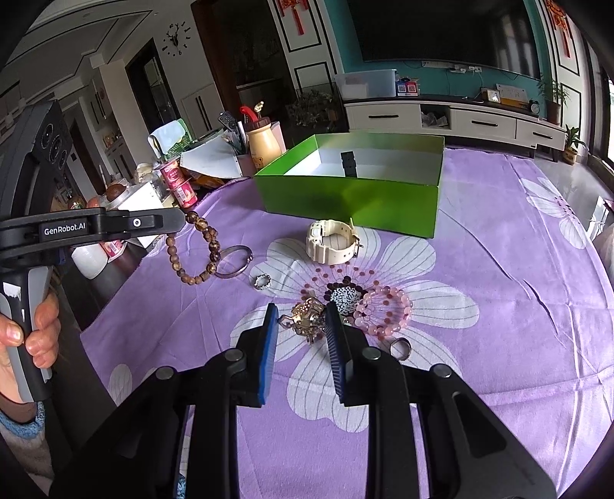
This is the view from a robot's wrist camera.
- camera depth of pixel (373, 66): 152.0 cm.
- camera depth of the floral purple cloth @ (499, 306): 17.2 cm.
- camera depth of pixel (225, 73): 211.1 cm.
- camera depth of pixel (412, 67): 138.6 cm.
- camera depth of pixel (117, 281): 38.8 cm.
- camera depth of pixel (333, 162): 50.0 cm.
